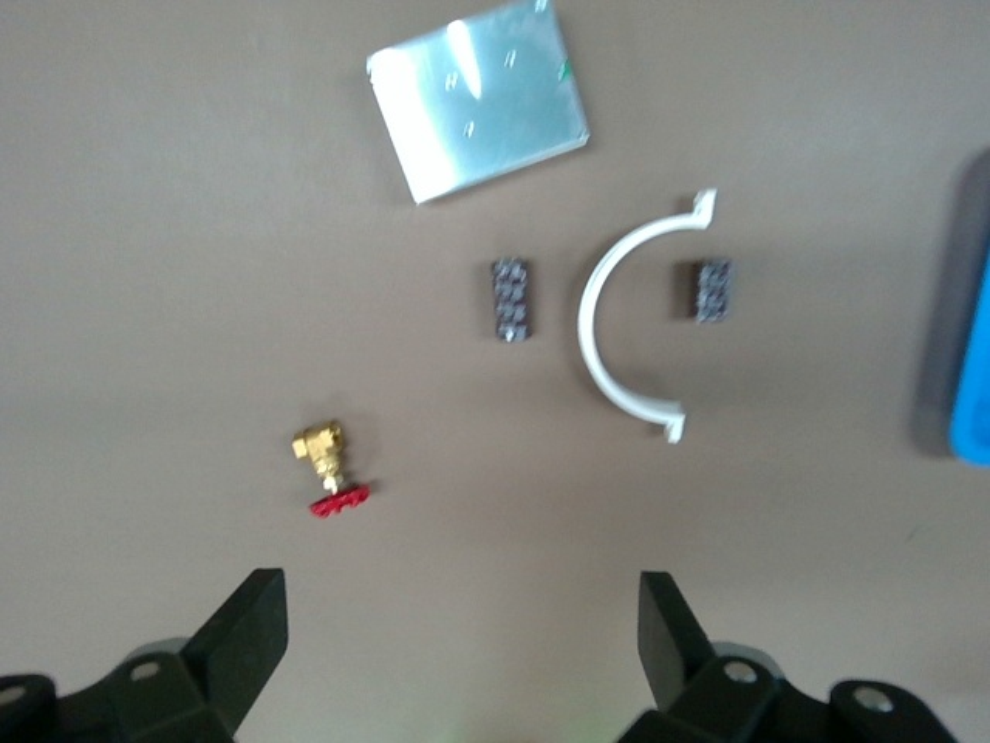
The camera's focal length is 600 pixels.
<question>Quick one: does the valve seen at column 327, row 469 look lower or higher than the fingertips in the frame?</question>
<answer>higher</answer>
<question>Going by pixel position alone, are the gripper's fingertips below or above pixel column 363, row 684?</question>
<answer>above</answer>
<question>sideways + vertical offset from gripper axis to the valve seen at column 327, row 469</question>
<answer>13.5 cm left and 4.4 cm down</answer>
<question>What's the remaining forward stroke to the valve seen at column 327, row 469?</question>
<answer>33.3 cm</answer>
